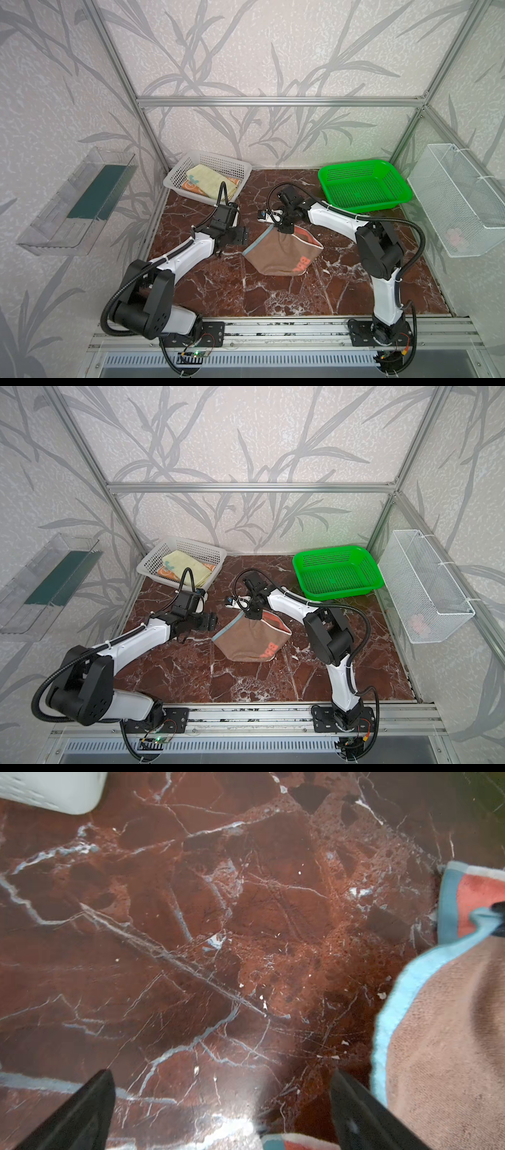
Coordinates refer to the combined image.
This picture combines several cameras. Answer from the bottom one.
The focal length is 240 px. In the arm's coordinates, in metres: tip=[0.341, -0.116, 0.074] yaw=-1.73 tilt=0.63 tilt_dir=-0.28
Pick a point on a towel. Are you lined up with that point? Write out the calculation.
Towel: at (479, 1049)
Going straight down, the gripper lands at: (211, 1046)
Gap right in the image ≈ 0.186 m
Gap up in the image ≈ -0.005 m
Image right, in the arm's axes = (cos(yaw), sin(yaw)) = (cos(-1.73), sin(-1.73)) = (-0.159, -0.987)
Image up, in the arm's axes = (-sin(yaw), cos(yaw)) = (0.987, -0.159)
Move = gap right × image right + gap up × image up = 0.186 × (-0.159, -0.987) + (-0.005) × (0.987, -0.159) = (-0.035, -0.183) m
Target = tip + move = (0.341, -0.116) + (-0.035, -0.183) = (0.306, -0.299) m
Length of the move = √((-0.035)² + (-0.183)²) = 0.186 m
Lined up (within 0.02 m)? 0.186 ≥ 0.02, so no
